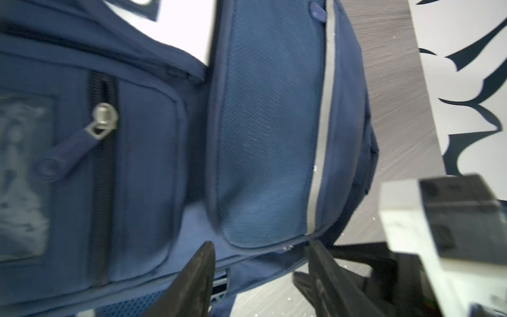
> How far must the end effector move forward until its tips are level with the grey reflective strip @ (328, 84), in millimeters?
about 106 millimeters
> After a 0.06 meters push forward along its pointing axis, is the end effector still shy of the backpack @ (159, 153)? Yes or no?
no
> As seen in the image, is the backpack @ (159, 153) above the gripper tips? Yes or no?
yes
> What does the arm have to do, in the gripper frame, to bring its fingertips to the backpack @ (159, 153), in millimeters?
61 millimeters left, 38 millimeters up, 37 millimeters forward
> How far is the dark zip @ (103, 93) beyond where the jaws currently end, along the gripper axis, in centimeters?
about 3.4 centimeters
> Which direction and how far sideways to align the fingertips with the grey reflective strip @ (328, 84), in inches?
2.5 inches right
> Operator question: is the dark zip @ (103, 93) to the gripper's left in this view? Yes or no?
yes
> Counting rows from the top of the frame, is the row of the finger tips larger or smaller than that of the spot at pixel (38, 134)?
larger
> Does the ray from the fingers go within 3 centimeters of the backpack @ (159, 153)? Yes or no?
no
